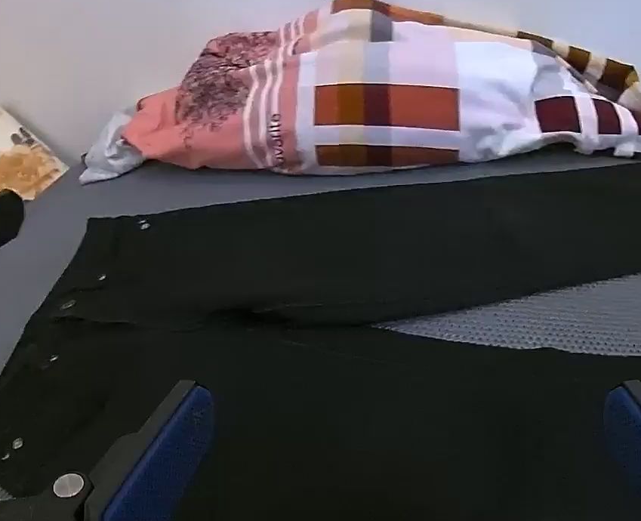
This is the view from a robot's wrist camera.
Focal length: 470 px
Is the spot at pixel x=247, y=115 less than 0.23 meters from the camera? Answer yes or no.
No.
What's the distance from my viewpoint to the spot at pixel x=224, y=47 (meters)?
0.579 meters.
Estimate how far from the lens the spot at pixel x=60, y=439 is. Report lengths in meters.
0.268 meters.
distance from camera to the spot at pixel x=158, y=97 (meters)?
0.625 meters.
